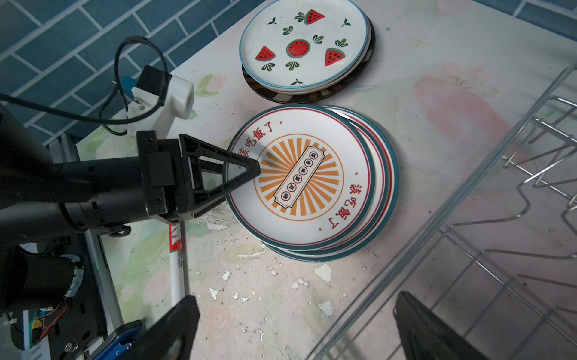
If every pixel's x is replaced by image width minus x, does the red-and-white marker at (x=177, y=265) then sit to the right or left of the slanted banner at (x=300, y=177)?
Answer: right
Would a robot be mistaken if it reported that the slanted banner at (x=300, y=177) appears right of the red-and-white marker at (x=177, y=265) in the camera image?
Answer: no
